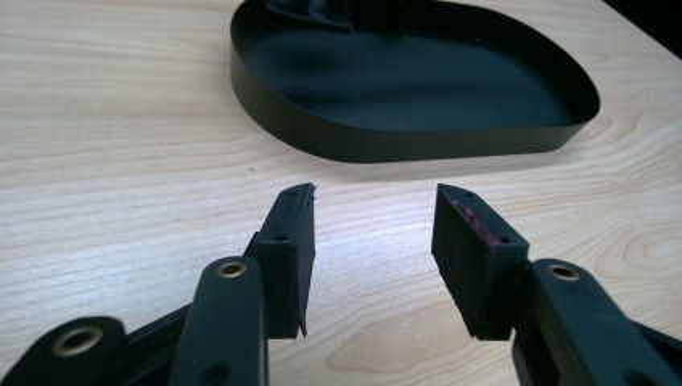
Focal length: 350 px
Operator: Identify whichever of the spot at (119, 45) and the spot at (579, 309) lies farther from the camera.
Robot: The spot at (119, 45) is further away.
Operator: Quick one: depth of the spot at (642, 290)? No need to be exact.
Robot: Roughly 21 cm.
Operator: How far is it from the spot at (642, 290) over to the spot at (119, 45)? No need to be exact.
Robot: Best guess: 36 cm.
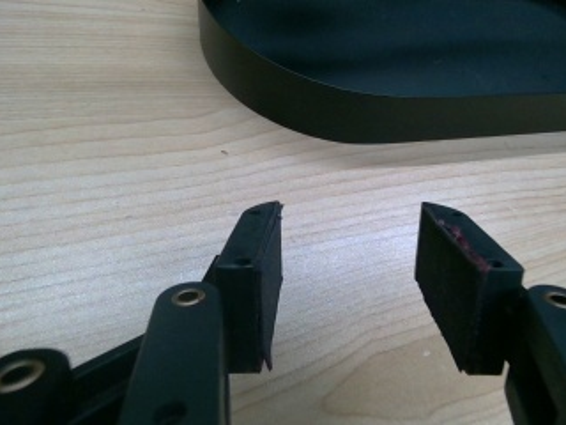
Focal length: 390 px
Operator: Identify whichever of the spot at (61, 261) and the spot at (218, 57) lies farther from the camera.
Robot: The spot at (218, 57) is further away.
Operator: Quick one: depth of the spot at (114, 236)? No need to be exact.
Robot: Roughly 14 cm.
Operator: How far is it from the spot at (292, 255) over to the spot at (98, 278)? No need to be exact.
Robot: Best guess: 7 cm.
